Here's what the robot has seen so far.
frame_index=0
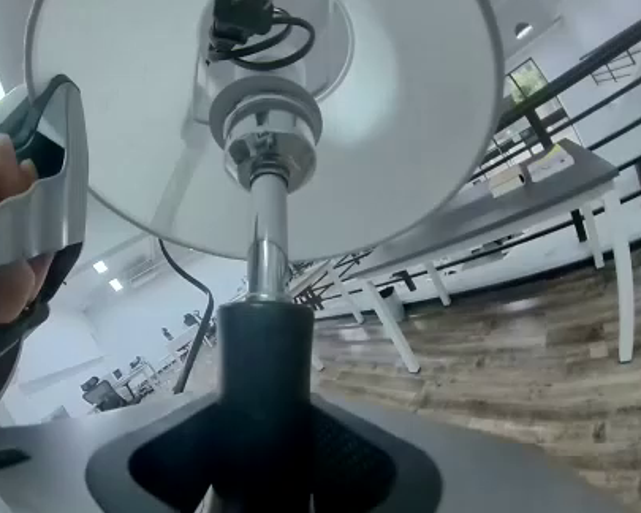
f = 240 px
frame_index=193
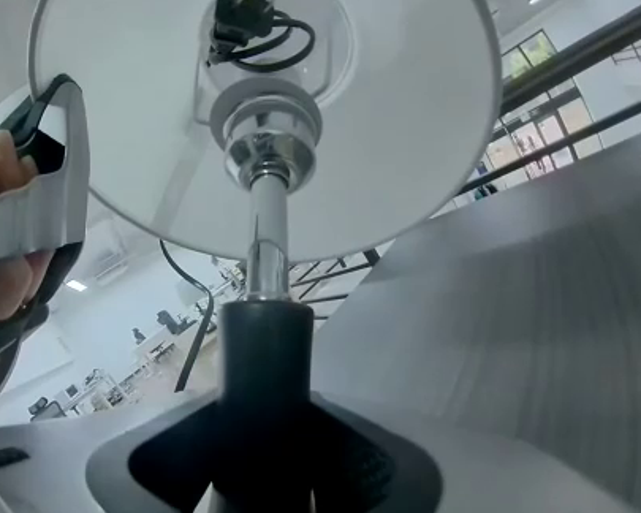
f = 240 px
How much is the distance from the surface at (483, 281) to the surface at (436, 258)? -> Roughly 0.21 meters.
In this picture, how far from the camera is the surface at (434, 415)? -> Roughly 0.24 meters.
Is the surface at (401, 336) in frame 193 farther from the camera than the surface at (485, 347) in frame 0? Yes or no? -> No.
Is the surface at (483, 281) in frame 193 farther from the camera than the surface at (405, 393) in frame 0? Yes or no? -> No.
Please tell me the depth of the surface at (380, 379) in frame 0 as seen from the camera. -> Roughly 1.58 meters.
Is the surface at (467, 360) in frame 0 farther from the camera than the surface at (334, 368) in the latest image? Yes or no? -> Yes.
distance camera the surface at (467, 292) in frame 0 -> Roughly 1.81 meters.
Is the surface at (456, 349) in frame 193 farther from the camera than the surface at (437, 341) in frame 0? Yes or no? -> No.
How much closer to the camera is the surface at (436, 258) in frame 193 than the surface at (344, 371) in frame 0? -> 1.30 meters.
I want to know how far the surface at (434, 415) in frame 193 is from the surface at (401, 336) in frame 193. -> Roughly 0.18 meters.
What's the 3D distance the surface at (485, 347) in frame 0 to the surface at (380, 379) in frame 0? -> Roughly 0.71 meters.
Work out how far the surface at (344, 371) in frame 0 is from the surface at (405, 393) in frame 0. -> Roughly 0.69 meters.
